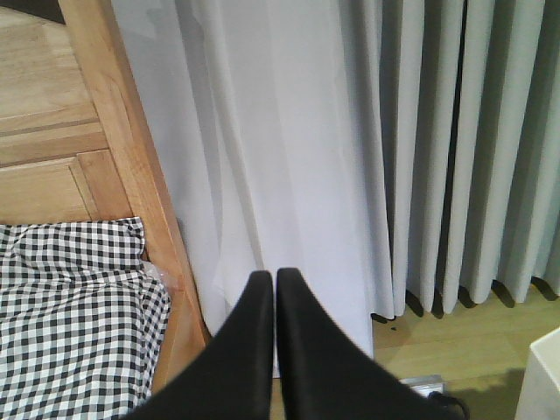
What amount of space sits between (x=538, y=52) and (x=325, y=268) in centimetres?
68.2

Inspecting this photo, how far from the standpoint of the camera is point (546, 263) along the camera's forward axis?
1.273 m

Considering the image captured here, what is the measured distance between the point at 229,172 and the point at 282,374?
2.685ft

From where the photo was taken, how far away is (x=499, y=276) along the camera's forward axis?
1305 millimetres

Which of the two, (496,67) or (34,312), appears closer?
(34,312)

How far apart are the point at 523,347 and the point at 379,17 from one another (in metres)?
0.932

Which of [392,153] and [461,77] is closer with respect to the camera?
[461,77]

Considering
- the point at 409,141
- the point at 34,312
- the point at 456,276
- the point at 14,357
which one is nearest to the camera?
the point at 14,357

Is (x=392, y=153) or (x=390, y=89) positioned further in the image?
(x=392, y=153)

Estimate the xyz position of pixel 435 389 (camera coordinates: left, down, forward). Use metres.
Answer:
(-0.397, 0.479, 1.060)

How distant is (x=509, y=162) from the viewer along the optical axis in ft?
3.456

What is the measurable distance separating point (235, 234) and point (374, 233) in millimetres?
381

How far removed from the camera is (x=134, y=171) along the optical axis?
2.641 feet

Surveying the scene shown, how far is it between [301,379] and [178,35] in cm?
85.6

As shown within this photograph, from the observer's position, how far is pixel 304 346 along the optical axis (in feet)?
0.261

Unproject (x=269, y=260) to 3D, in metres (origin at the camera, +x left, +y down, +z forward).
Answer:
(0.003, 0.150, 0.945)

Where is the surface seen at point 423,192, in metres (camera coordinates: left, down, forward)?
(-0.389, 0.004, 1.107)

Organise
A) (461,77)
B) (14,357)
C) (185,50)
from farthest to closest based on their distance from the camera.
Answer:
(461,77), (185,50), (14,357)

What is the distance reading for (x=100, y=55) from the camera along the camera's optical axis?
27.87 inches

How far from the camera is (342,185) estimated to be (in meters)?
0.930

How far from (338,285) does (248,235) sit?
249 millimetres

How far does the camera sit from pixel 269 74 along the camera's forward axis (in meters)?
0.840

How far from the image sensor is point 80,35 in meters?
0.693
